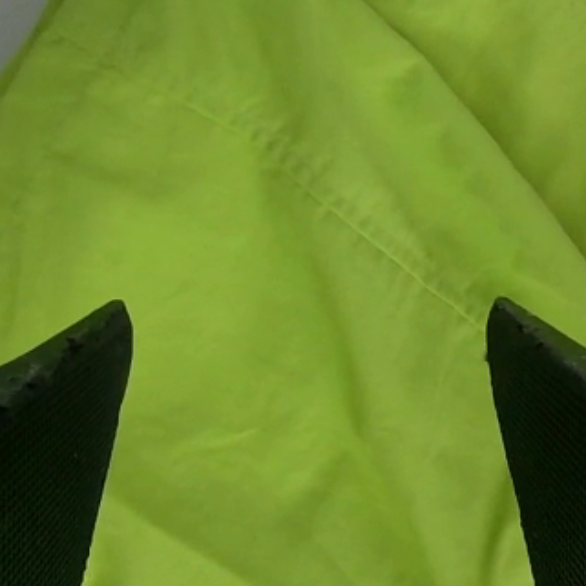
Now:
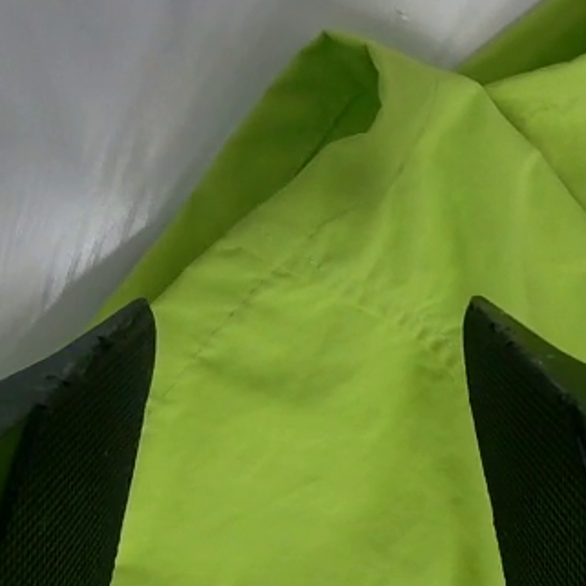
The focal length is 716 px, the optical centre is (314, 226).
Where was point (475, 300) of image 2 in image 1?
on the gripper
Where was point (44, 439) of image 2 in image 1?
on the gripper
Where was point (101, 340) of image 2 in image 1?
on the gripper
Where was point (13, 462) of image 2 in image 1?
on the gripper
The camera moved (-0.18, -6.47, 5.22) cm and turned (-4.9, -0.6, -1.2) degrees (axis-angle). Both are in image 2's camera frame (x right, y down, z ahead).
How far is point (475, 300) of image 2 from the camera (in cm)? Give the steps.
In image 1: it moves with the camera, so can't triangulate
Depth ≈ 14.2 cm
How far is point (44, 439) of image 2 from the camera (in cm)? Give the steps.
In image 1: it moves with the camera, so can't triangulate
Depth ≈ 8.8 cm
